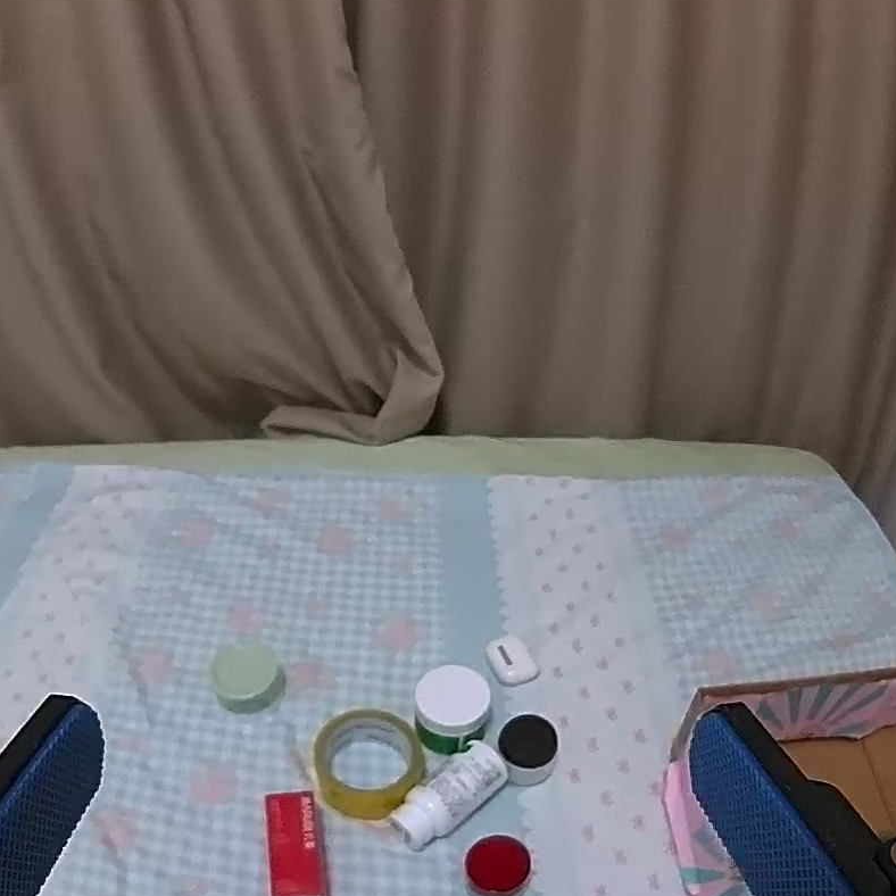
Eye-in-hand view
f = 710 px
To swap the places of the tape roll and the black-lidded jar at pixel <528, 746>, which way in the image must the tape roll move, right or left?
Right
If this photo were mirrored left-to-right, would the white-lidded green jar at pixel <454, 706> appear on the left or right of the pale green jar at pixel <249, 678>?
Left
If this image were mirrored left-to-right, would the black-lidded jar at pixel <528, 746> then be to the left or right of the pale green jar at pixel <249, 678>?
Left
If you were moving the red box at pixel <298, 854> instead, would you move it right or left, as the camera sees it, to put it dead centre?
Right
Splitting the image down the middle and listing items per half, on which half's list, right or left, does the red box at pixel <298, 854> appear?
Left
